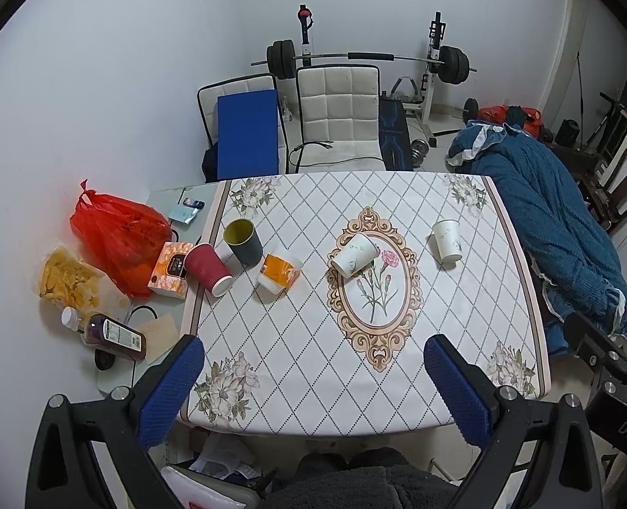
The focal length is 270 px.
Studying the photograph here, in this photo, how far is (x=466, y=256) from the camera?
60.9 cm

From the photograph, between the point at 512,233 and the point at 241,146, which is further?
the point at 241,146

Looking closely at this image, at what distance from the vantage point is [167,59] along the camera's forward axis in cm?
77.3

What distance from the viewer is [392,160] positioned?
1686 mm

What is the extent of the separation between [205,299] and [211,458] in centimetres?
73.1

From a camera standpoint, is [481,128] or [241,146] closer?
[241,146]

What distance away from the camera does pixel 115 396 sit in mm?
63

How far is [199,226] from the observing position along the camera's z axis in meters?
0.731

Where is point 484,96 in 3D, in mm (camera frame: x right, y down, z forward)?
(1792, -1660, 1992)

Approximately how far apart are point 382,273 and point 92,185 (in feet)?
2.738

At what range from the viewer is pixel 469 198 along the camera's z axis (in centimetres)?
70.5

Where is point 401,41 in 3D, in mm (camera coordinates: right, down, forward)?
(750, -1821, 1634)

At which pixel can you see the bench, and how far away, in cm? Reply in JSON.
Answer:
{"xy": [293, 379], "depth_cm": 50.2}

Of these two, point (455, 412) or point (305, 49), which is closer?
point (455, 412)

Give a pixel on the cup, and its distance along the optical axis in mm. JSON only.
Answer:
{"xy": [446, 240], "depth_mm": 576}

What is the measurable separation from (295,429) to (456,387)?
477 mm

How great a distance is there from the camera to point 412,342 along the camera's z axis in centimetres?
51.9

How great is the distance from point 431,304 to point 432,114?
2512mm

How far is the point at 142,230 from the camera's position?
59.4 cm
